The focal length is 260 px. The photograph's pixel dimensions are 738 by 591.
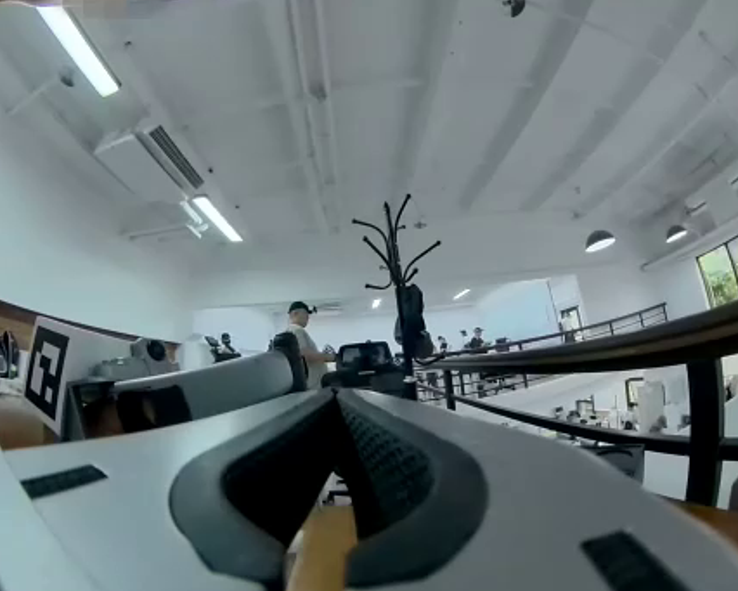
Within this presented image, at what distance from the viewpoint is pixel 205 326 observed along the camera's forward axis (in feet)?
17.245

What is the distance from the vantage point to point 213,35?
1.520 m

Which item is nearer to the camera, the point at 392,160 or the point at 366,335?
the point at 392,160

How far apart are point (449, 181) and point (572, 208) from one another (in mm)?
3782

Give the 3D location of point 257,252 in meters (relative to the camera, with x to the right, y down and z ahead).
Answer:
(-2.413, -0.906, 5.262)

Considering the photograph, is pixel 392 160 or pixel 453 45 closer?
pixel 453 45

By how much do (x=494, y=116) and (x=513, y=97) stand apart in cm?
40.1

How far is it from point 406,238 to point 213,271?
169.28 inches

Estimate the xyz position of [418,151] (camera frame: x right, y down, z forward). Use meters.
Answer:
(0.818, -2.190, 3.672)

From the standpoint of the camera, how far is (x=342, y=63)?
221.7 centimetres

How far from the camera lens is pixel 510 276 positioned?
5.688 m

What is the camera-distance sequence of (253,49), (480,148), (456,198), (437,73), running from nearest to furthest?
(253,49) < (437,73) < (480,148) < (456,198)

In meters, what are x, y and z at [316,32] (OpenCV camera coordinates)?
(-0.433, -2.555, 1.755)

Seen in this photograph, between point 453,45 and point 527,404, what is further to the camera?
point 527,404

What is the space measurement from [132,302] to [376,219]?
5063mm

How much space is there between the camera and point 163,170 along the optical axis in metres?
2.189

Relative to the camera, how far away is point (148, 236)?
3.751 metres

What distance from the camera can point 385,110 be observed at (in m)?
2.947

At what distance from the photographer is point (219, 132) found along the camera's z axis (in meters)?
2.652

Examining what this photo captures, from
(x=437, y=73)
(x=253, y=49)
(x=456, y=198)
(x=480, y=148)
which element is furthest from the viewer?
(x=456, y=198)

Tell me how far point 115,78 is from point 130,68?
0.697 metres

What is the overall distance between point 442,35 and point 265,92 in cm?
211.5

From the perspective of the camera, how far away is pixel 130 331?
3455mm
